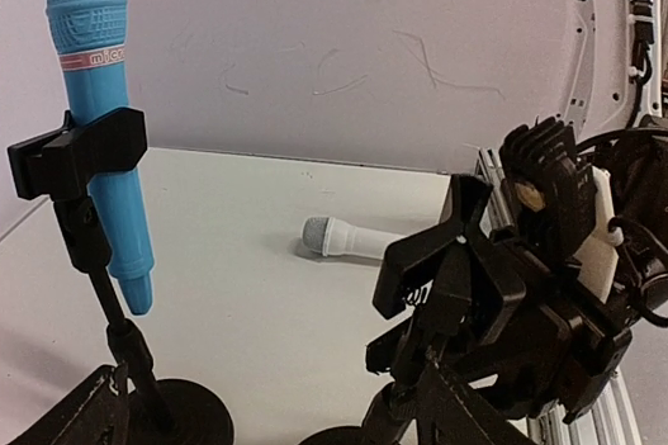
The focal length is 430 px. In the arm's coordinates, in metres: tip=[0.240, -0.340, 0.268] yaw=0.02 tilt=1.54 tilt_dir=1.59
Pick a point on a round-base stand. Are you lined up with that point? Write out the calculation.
Round-base stand: pixel (178, 430)
Going straight down, the gripper lands: below the image
Error right in the image ≈ -0.093 m
Error up in the image ≈ 0.120 m
Image right, in the arm's axes = (cos(yaw), sin(yaw)) = (cos(0.02), sin(0.02)) = (1.000, 0.020)
Image up, in the arm's axes = (-sin(yaw), cos(yaw)) = (-0.020, 1.000)
Move = error right * image right + error up * image up = -0.093 * (1.000, 0.020) + 0.120 * (-0.020, 1.000) = (-0.095, 0.118) m
Target = tip + move = (0.240, -0.340) + (-0.095, 0.118) = (0.145, -0.222) m
Length of the move = sqrt((-0.095)^2 + 0.118^2) = 0.151 m
Lined up (within 0.02 m)? 0.151 >= 0.02, so no
